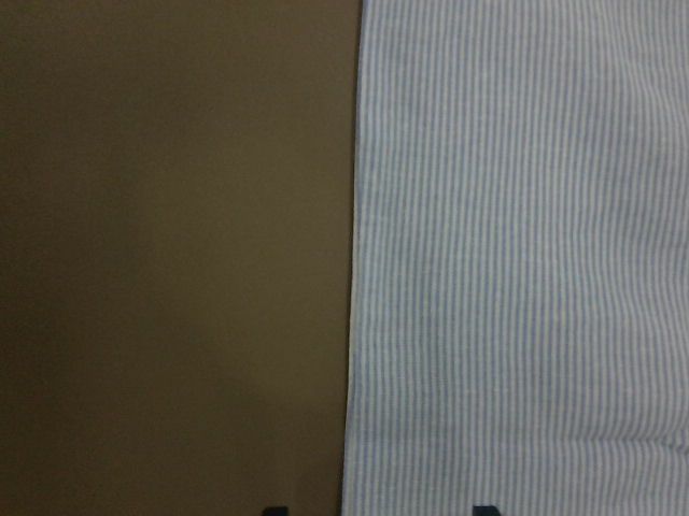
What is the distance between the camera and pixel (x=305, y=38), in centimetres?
approx. 16.8 cm
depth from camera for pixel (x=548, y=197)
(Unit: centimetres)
approx. 16.7 cm
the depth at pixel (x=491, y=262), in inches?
approx. 6.4 in
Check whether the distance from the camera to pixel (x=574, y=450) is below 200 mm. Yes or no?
yes
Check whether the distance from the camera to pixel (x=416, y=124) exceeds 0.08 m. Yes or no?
yes
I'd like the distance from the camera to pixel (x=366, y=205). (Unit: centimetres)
approx. 16.2 cm
